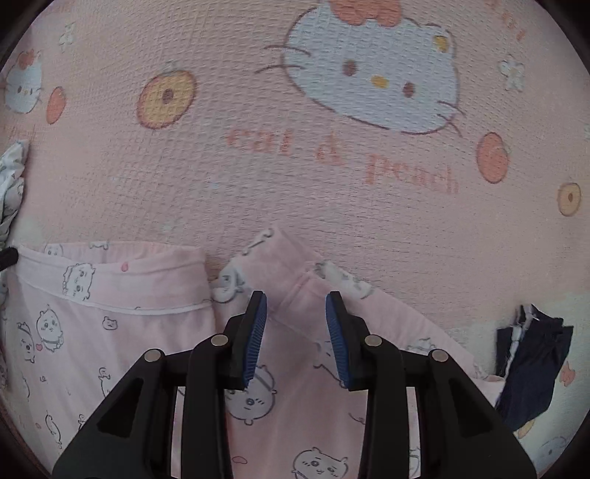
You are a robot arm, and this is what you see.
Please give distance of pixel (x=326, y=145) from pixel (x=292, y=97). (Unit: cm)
5.1 cm
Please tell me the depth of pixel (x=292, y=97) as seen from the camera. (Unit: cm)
16.0 cm
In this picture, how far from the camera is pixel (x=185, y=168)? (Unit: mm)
166 mm
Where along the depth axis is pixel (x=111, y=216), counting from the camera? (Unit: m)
0.153 m
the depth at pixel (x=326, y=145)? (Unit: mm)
171 mm
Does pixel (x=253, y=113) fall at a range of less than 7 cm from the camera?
no
